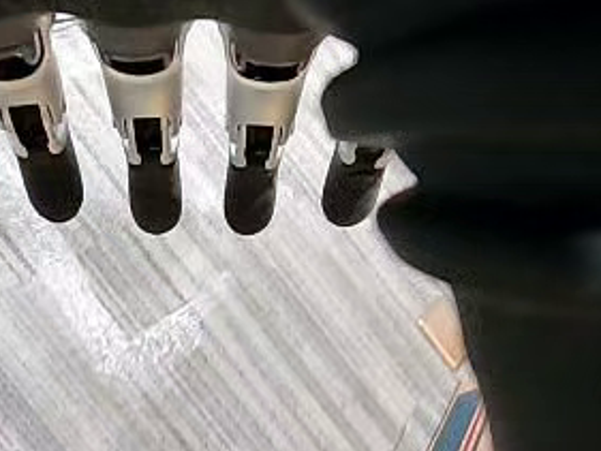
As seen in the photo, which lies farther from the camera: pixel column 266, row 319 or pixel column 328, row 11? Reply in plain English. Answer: Pixel column 266, row 319 is the farther one.
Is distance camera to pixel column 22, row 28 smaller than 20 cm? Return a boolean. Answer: True
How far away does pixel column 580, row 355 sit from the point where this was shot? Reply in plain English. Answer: It's about 5.6 cm away.
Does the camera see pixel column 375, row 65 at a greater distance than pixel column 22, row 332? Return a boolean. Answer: False
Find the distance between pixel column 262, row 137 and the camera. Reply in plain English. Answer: 15.7 cm, roughly.
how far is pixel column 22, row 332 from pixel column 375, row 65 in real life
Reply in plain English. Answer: My estimate is 67.9 cm.
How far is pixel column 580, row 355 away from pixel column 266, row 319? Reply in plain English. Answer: The distance is about 87.2 cm.
